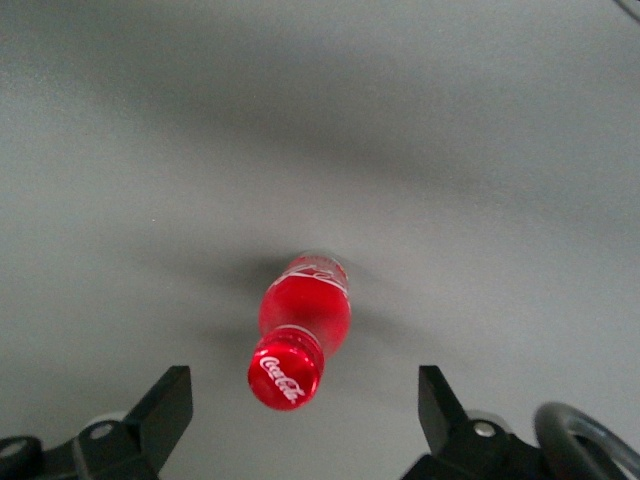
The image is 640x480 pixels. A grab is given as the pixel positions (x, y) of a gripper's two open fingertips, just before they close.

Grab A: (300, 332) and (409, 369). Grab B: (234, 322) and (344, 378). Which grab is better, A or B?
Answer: B

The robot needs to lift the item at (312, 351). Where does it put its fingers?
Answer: [[238, 327], [348, 362]]

